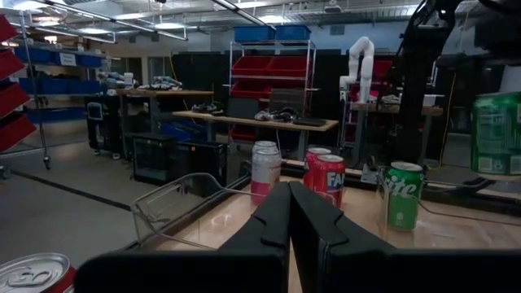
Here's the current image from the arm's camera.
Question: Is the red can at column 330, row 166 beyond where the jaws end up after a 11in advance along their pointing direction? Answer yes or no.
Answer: yes

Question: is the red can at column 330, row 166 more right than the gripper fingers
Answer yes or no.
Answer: yes

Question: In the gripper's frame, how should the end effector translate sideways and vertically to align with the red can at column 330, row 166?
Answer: right: 4.9in, down: 6.2in

